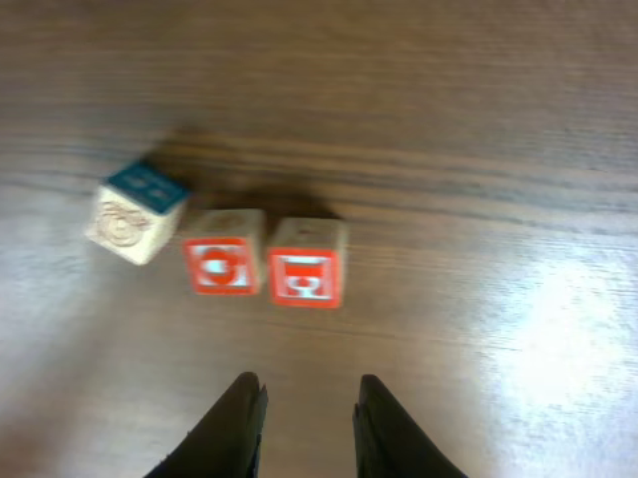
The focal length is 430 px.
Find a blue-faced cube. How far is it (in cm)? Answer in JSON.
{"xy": [140, 201], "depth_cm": 18.6}
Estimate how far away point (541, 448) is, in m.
0.252
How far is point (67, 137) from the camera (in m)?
0.211
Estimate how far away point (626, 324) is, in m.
0.205
